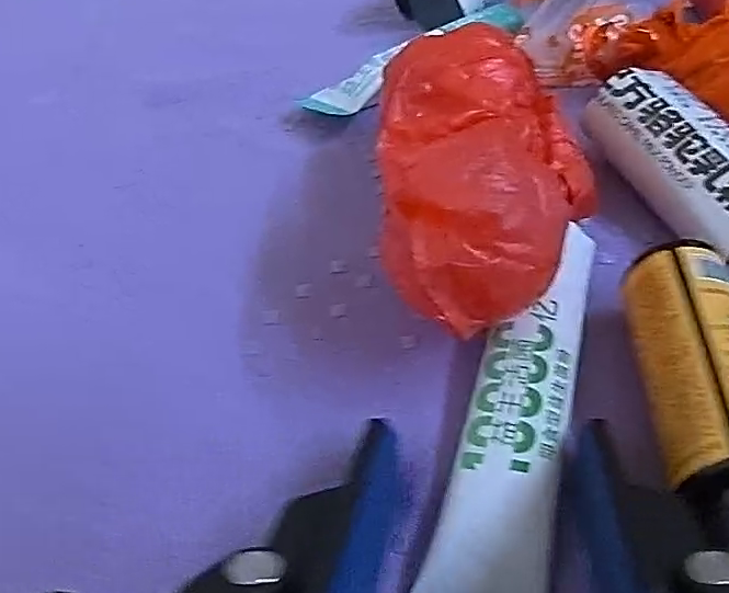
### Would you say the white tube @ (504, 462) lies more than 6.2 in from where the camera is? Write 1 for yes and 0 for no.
0

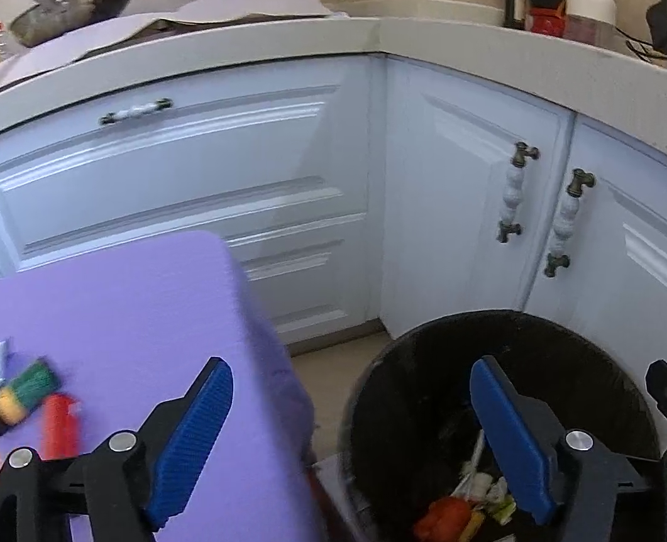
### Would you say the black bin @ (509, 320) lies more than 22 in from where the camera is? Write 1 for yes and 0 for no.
0

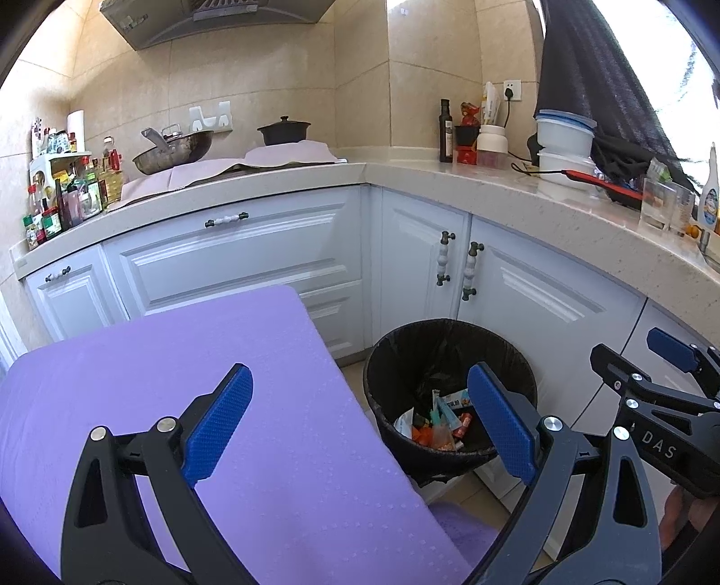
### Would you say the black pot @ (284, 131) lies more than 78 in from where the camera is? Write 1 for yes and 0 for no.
0

